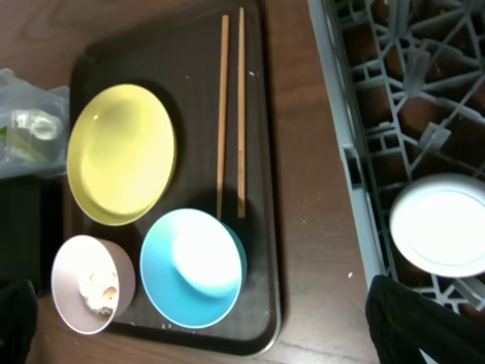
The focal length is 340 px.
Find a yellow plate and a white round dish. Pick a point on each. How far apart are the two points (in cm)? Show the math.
Yellow plate: at (121, 151), depth ~ 45.5 cm
White round dish: at (451, 223), depth ~ 19.1 cm
Difference in the image plane ~ 25.6 cm
Depth difference = 45.5 - 19.1 = 26.4 cm
Distance = sqrt(difference in the image plane**2 + depth difference**2) = sqrt(25.6**2 + 26.4**2) = 36.8 cm
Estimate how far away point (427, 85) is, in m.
0.28
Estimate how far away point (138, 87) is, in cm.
42.5
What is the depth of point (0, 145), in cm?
60.0
